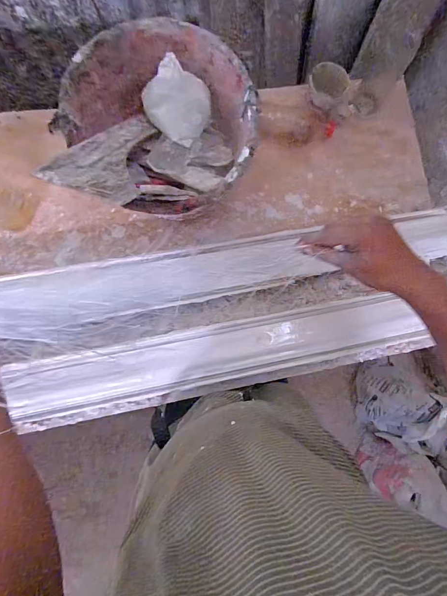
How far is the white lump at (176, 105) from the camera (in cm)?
52.3
